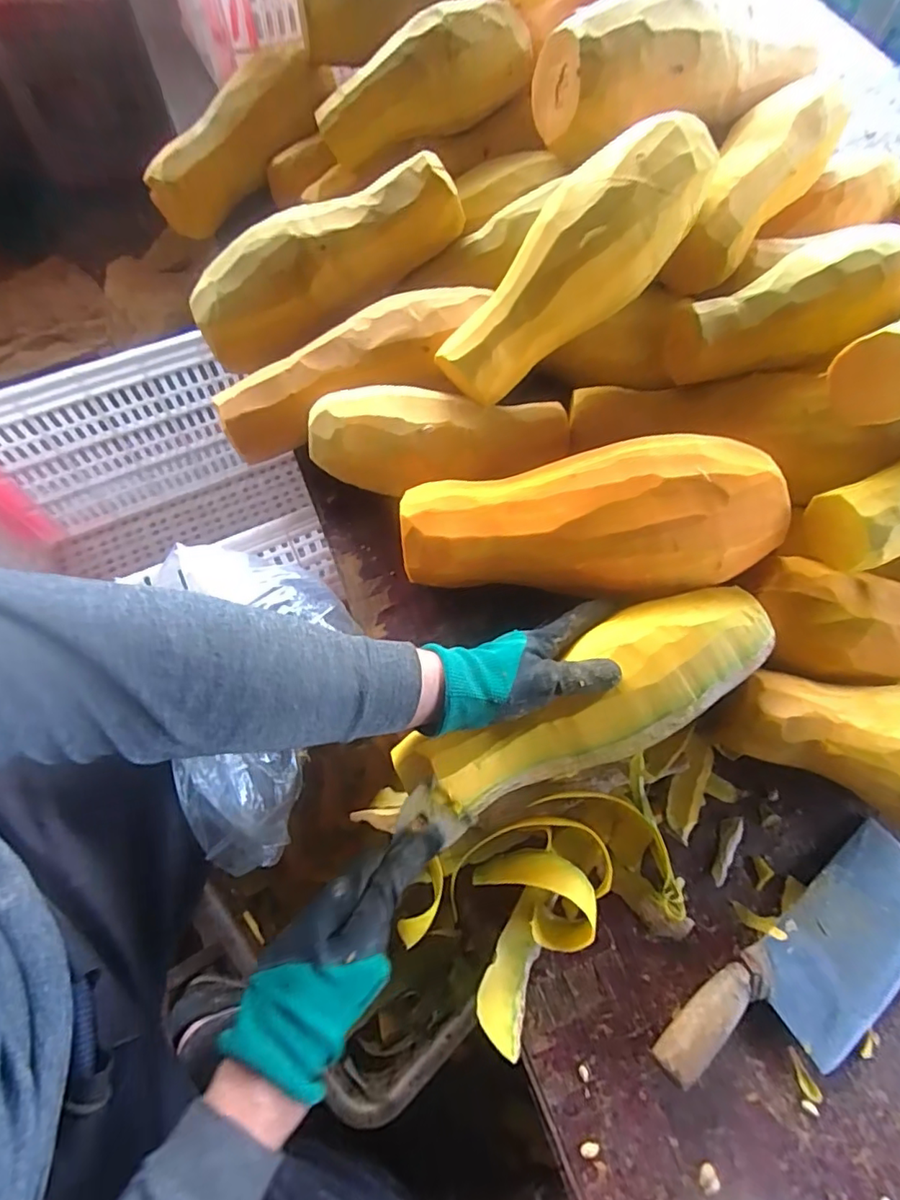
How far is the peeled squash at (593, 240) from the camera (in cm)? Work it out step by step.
Edge pixels: (691, 114), (481, 403)
Physical size ≈ 31.8 cm
Apparent size = sqrt((691 - 481)^2 + (403 - 114)^2) = 357 px
Focal length ≈ 560 px
Depth = focal length * physical size / apparent size = 560 * 31.8 / 357 = 49.9 cm
